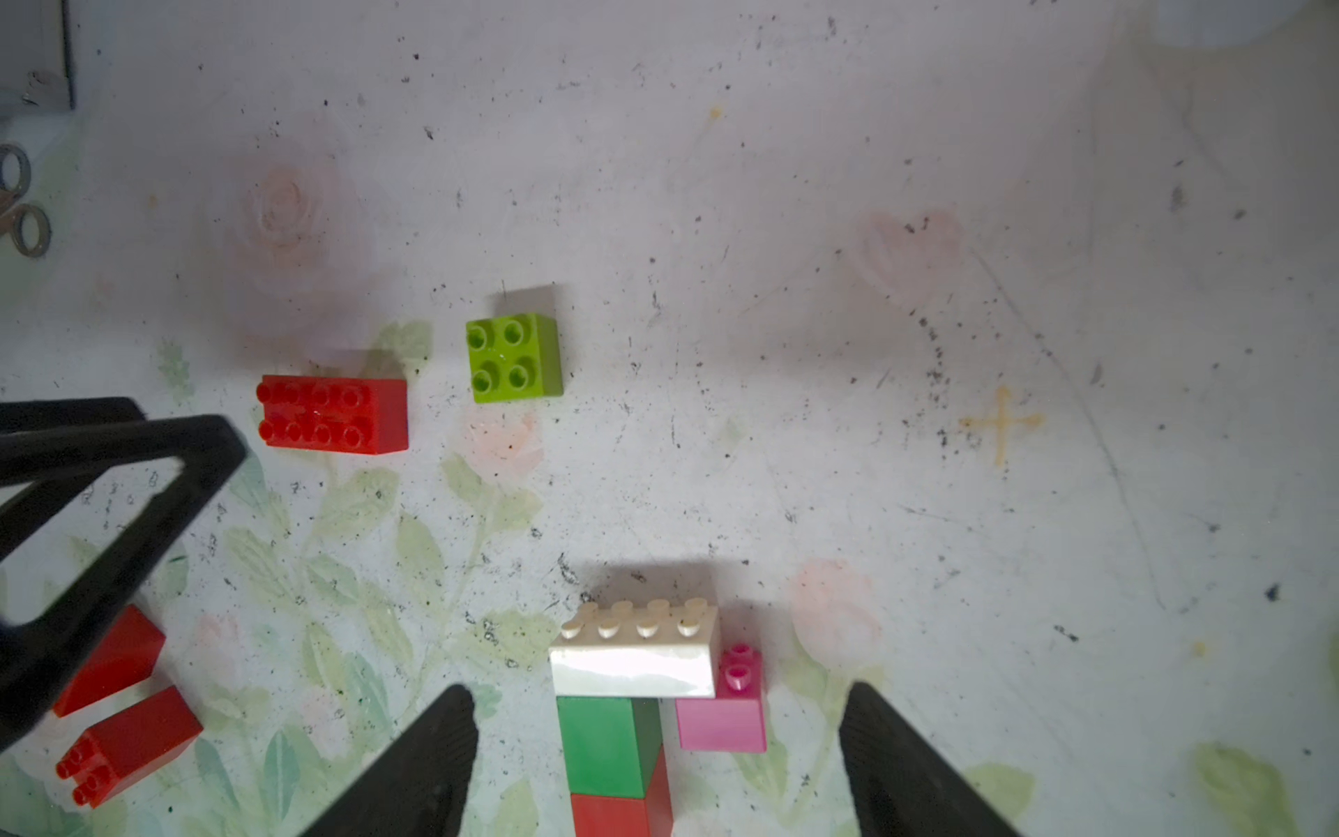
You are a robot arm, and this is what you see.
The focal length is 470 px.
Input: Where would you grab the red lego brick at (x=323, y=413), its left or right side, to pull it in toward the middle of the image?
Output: Right
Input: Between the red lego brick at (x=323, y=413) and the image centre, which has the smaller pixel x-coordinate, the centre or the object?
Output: The object
